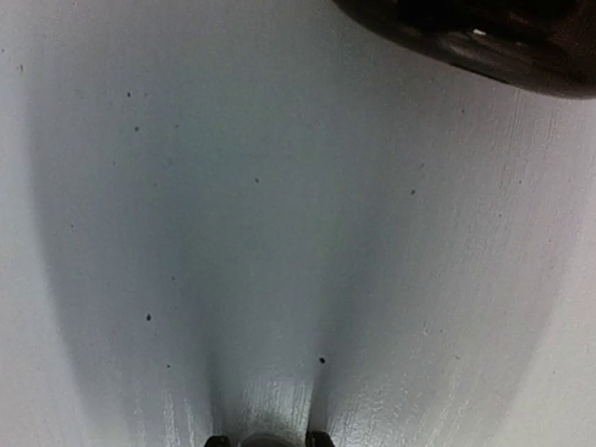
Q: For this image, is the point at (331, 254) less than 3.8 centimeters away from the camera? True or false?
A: False
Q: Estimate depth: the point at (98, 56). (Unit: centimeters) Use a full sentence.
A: The distance from the camera to the point at (98, 56) is 6.3 centimeters.
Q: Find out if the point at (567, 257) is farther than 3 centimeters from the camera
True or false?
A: True
